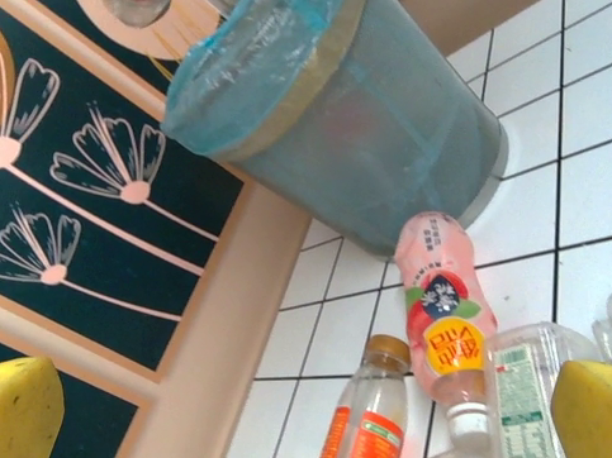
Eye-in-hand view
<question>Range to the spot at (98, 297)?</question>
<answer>around 23.9 inches</answer>
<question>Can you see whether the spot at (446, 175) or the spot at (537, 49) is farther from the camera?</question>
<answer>the spot at (537, 49)</answer>
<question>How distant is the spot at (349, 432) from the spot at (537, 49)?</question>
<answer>around 18.6 inches</answer>
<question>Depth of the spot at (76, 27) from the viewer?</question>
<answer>around 26.5 inches</answer>
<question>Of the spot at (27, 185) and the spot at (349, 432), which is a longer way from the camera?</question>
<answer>the spot at (27, 185)</answer>
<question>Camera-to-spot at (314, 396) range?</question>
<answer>around 21.5 inches</answer>
